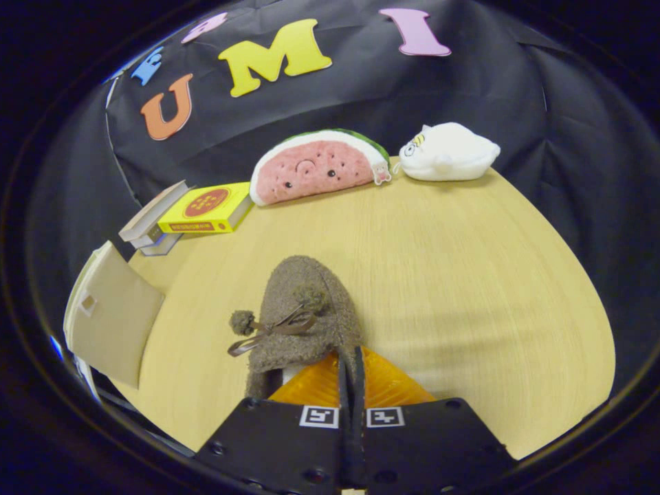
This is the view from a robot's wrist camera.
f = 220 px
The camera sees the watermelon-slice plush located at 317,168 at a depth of 412 millimeters.
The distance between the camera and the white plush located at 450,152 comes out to 309 millimeters.
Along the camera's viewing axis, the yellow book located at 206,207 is 502 millimeters out.
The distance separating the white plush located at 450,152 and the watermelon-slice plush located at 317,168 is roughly 253 millimeters.
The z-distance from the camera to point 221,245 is 447 millimeters.
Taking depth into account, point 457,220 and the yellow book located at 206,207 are 556 millimeters apart.
